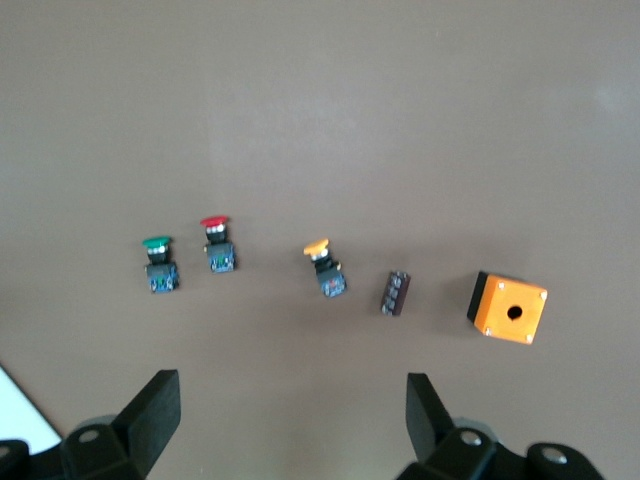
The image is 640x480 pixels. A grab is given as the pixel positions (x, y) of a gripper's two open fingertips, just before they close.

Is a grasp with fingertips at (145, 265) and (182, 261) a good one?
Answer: Yes

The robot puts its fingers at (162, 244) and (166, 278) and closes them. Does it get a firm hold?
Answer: No

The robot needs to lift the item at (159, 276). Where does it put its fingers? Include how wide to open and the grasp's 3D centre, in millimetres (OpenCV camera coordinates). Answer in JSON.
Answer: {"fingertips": [[147, 262], [181, 260]], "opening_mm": 52, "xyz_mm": [-235, 30, 574]}

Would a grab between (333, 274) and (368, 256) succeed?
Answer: No

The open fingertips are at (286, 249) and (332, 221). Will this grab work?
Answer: No

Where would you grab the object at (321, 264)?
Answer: [[309, 273], [345, 258]]

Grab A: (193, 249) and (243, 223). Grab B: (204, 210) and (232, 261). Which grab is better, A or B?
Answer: A

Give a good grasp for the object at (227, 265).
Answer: [[201, 245], [241, 240]]

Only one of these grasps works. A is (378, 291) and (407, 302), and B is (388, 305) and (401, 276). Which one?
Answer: A

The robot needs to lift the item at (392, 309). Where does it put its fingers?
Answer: [[379, 287], [410, 294]]

